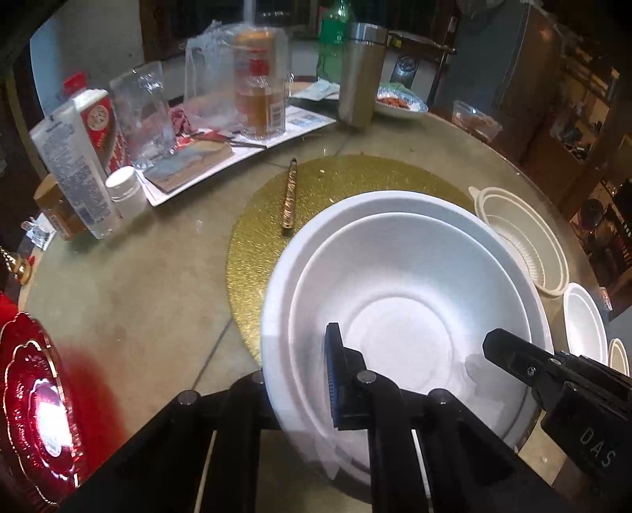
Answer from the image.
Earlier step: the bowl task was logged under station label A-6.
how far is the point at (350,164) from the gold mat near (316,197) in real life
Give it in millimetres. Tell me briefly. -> Around 82 mm.
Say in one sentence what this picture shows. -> A black gripper is positioned over a large white bowl on a table crowded with dishes, bottles and containers.
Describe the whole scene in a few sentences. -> A cluttered table is seen from above, with a large white bowl on a round gold mat and black gripper parts reaching in from the bottom and right. Clear containers, bottles and a metallic cylinder stand toward the back, many of them on or near a white tray. A shiny red dish with gold trim sits at the left edge, and smaller pale bowls are on the right.
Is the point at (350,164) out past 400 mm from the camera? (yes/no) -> no
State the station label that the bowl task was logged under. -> A-6
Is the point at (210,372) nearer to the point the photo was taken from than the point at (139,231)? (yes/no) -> yes
